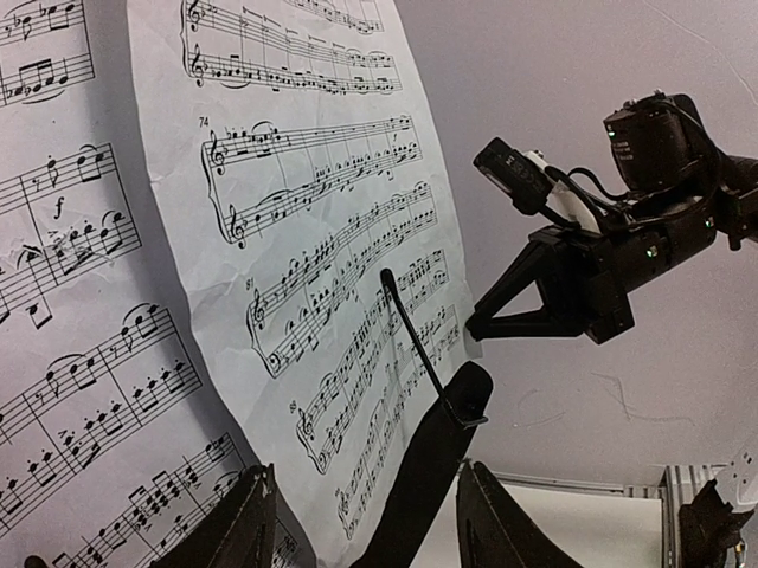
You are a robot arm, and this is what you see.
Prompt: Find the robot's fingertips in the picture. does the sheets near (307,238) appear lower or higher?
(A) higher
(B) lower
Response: (A) higher

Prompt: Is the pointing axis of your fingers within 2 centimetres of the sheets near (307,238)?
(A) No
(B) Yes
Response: (A) No

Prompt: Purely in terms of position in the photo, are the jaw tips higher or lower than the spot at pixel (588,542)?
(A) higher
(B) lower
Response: (A) higher

